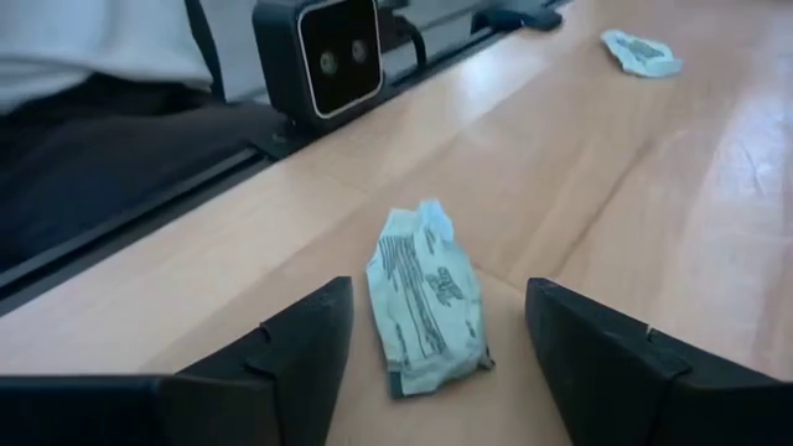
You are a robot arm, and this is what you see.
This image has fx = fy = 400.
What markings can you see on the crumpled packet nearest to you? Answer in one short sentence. It has dark printed lines and small dark print on a pale background.
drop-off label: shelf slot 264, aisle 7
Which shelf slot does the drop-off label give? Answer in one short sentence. The label gives shelf slot 264.
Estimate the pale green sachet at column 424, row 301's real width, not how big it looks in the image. about 2.9 centimeters
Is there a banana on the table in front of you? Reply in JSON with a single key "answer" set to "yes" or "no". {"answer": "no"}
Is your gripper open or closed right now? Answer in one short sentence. My gripper is open.
